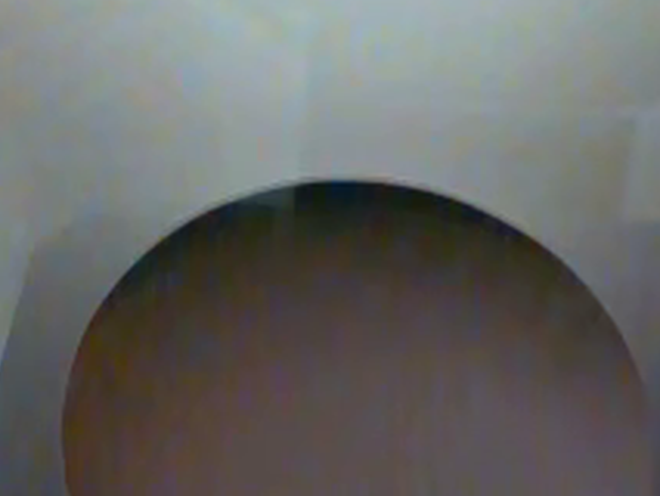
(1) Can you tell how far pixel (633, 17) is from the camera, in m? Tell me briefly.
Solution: I'd estimate 0.062 m.
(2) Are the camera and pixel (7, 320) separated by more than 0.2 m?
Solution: Nope
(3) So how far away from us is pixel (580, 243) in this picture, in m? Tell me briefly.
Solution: 0.067 m from the camera.
